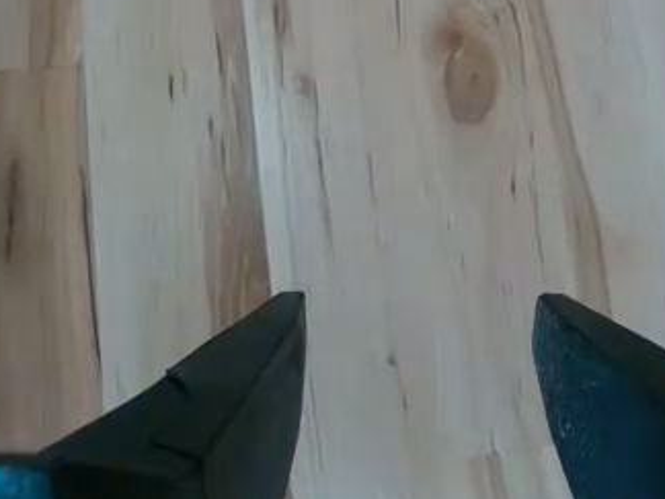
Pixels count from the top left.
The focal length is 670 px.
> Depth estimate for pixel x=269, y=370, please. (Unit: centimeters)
About 7.9cm
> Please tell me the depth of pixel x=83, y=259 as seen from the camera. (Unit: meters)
About 0.173m
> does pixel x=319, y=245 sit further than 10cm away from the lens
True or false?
True
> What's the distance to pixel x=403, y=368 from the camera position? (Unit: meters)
About 0.179m
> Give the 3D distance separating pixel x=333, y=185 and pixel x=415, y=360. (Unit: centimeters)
About 5.2cm
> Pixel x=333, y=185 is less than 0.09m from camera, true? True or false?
False
